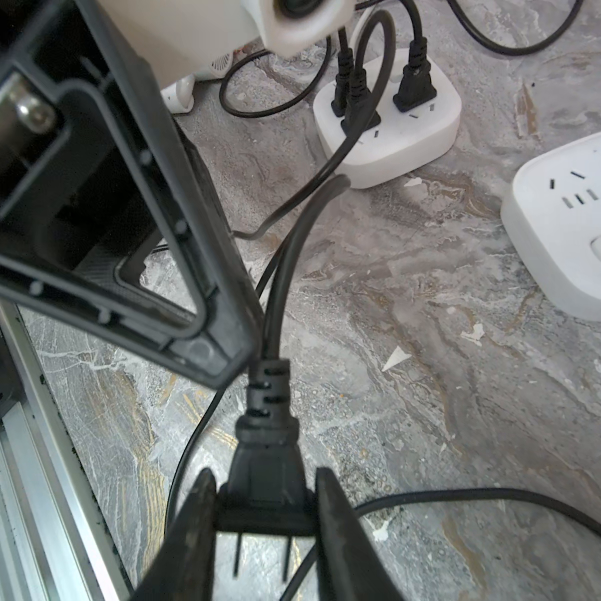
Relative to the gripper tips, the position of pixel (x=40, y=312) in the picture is higher.
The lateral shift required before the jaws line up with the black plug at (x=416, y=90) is 10.5 centimetres right.
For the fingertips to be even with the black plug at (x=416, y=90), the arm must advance 21.9 centimetres.
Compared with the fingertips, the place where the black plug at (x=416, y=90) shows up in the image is higher.
